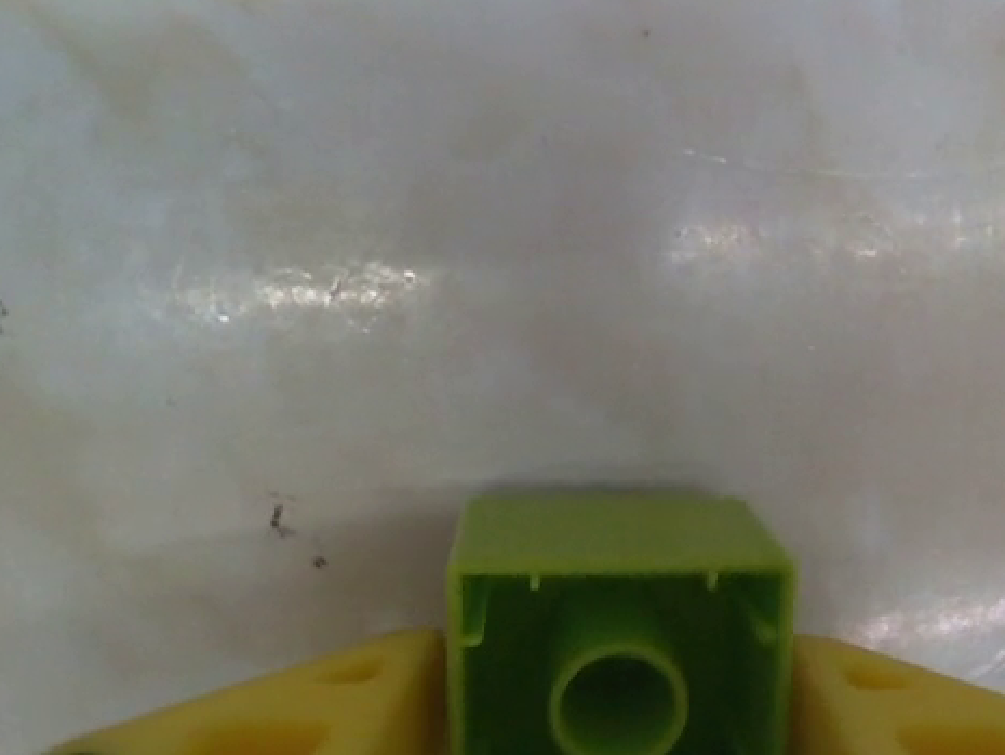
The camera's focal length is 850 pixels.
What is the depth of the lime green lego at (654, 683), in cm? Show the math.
Physical size ≈ 3.2 cm
Opposite edges: (450, 683), (787, 683)
Size in pixels = 787 − 450 = 337 px
Depth = focal length × physical size ÷ size in pixels = 850 × 3.2 ÷ 337 = 8.1 cm
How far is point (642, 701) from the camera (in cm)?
8.8
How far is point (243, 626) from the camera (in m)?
0.098
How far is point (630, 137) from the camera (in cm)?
9.4
